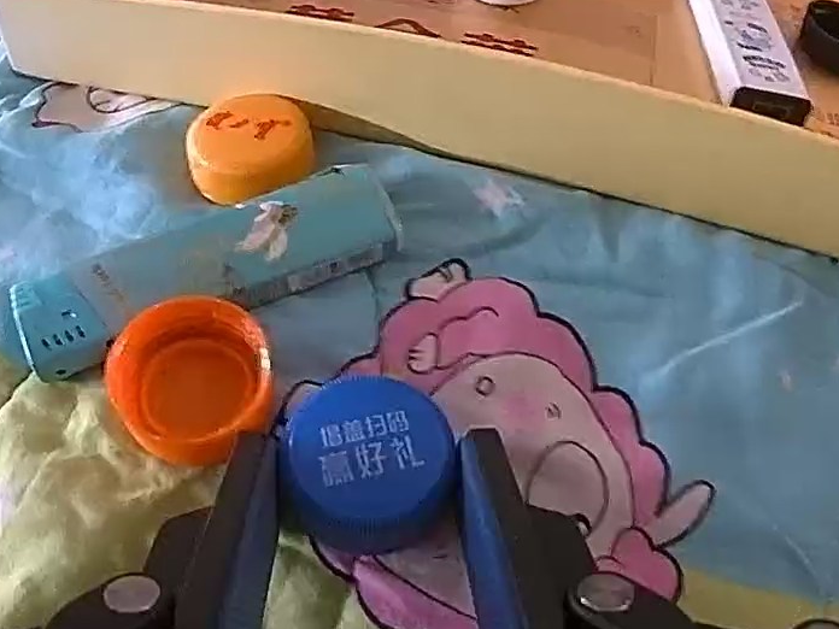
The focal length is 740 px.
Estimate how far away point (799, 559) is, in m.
0.112
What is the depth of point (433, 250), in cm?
15.8
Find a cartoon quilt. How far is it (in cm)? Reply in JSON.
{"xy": [772, 433], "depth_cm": 12.8}
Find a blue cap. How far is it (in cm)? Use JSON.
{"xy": [369, 476], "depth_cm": 11.3}
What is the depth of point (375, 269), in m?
0.157
